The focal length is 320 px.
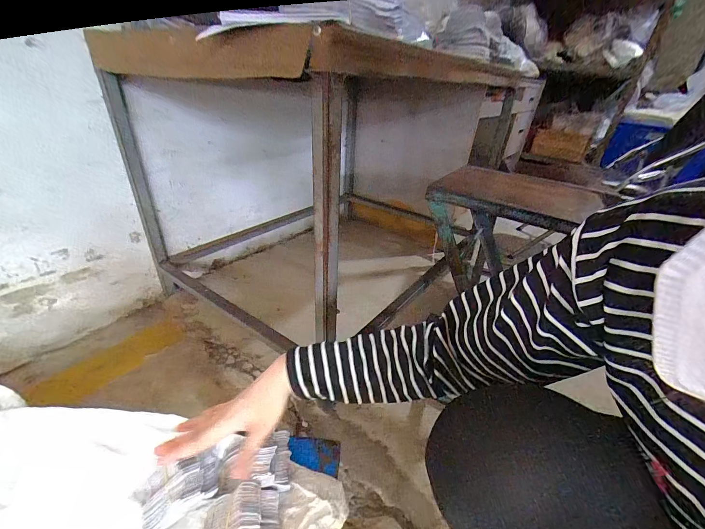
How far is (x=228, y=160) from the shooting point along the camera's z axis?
1086 millimetres

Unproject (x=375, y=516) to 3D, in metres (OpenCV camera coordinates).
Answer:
(0.041, 0.451, 0.578)

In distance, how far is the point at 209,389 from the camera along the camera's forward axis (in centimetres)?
78.2

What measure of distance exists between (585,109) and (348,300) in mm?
2017

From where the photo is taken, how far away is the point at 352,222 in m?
1.631

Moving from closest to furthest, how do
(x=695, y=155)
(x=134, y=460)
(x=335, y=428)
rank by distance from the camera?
(x=134, y=460) < (x=335, y=428) < (x=695, y=155)

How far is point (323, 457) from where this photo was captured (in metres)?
0.486

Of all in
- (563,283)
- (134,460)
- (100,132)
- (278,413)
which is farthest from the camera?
(100,132)

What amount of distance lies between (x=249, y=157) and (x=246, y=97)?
25.7cm

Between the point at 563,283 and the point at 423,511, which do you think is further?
the point at 423,511

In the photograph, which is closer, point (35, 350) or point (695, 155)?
point (35, 350)

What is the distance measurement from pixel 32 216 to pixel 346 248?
0.971 metres

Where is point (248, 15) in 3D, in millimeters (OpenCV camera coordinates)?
(-124, -298, 386)

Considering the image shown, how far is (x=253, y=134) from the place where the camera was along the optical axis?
1.100 meters

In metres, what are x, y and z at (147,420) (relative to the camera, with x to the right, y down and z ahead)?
(-0.321, 0.244, 0.506)

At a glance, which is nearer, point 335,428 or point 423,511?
point 423,511

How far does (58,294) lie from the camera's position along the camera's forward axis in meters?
0.813

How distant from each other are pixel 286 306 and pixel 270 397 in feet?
2.154

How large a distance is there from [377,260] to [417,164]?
474mm

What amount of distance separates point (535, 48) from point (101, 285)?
2214 mm

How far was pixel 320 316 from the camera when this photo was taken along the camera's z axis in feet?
1.875

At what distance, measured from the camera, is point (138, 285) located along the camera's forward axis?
962mm

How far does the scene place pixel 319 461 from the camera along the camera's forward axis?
18.94 inches
